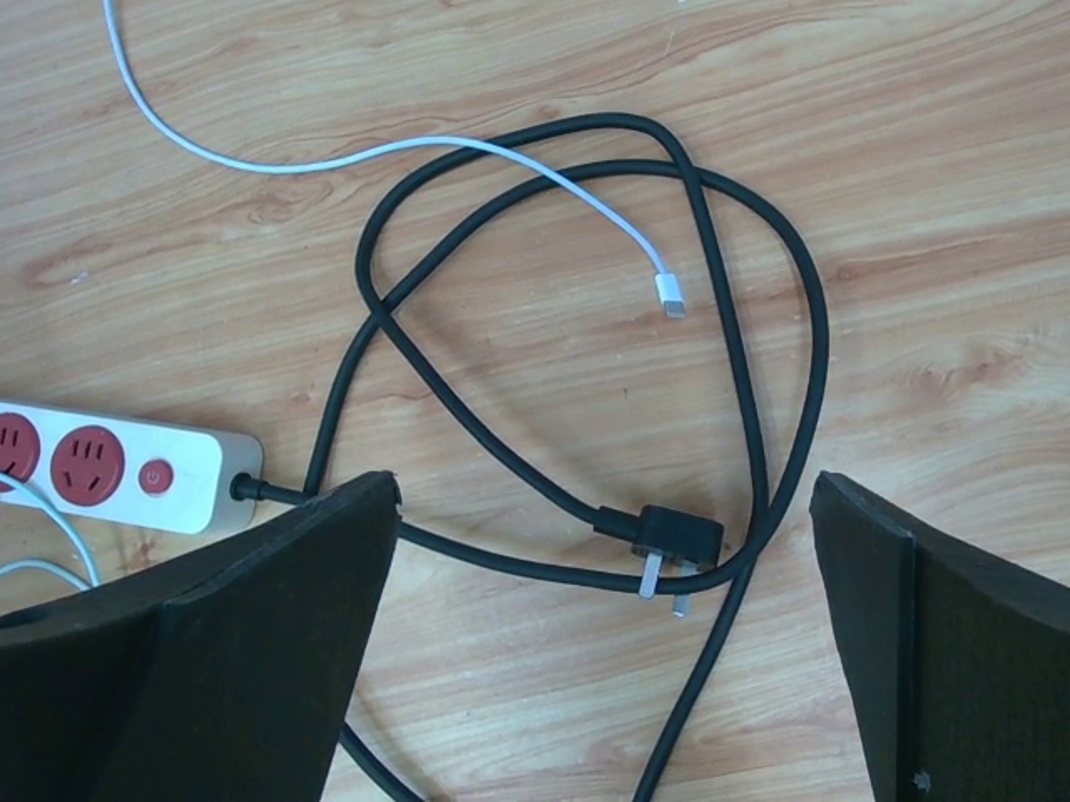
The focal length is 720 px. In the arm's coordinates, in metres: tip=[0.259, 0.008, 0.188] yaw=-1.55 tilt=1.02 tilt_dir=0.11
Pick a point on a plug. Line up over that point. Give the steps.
Plug: at (674, 535)
Where the gripper would land: (670, 500)
Error right in the image ≈ 0.004 m
Error up in the image ≈ -0.014 m
Image right, in the arm's axes = (cos(yaw), sin(yaw)) = (cos(-1.55), sin(-1.55)) = (0.021, -1.000)
Image up, in the arm's axes = (-sin(yaw), cos(yaw)) = (1.000, 0.021)
Move = error right × image right + error up × image up = 0.004 × (0.021, -1.000) + (-0.014) × (1.000, 0.021) = (-0.014, -0.004) m
Target = tip + move = (0.259, 0.008) + (-0.014, -0.004) = (0.245, 0.004) m
Distance to move = √((-0.014)² + (-0.004)²) = 0.015 m
Lined up to begin with (within 0.02 m)? 0.015 < 0.02, so yes
